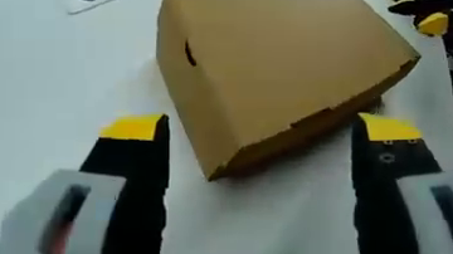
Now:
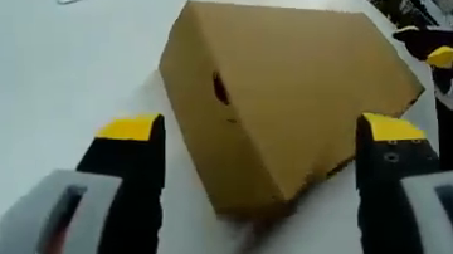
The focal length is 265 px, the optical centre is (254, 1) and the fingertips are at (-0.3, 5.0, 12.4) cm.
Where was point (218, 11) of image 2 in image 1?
out of view
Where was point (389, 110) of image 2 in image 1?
[379, 78]
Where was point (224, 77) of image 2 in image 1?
[194, 48]
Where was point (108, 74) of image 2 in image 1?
[111, 66]
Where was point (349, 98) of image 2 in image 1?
[335, 72]
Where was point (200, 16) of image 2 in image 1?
[181, 4]
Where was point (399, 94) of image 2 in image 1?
[390, 63]
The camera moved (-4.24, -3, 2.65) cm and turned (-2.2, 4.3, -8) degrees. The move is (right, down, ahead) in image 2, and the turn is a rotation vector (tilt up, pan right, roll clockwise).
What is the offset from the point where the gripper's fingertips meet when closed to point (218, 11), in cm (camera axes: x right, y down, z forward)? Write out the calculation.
In image 1: out of view, so can't triangulate
Depth ≈ 20.6 cm
Right of the camera = (x - centre x) × depth / focal length = (218 - 254) × 20.6 / 265 = -2.8 cm
Down from the camera = (y - centre y) × depth / focal length = (11 - 1) × 20.6 / 265 = 0.8 cm
From the fingertips = (right, down, depth) - fingertips = (-2.8, 0.8, 20.6) - (-0.3, 5.0, 12.4) = (-2.5, -4.2, 8.2) cm
Between the fingers? no
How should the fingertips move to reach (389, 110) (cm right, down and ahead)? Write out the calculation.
In image 1: (379, 78)
Lens distortion: too large to triangulate
Depth ≈ 22.7 cm
Right of the camera ≈ 13.6 cm
Down from the camera ≈ 11.0 cm
From the fingertips = (right, down, depth) - fingertips = (13.6, 11.0, 22.7) - (-0.3, 5.0, 12.4) = (13.9, 6.0, 10.3) cm
Between the fingers? no
